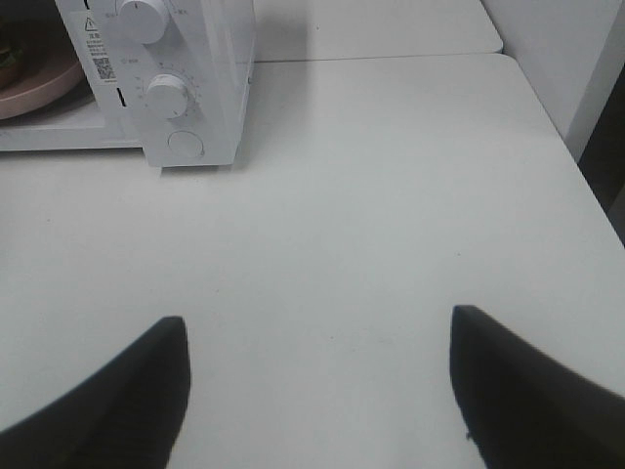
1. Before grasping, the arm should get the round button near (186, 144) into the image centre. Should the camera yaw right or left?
left
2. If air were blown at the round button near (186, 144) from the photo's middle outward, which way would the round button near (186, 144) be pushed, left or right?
left
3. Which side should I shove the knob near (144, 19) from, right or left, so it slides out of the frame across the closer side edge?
right
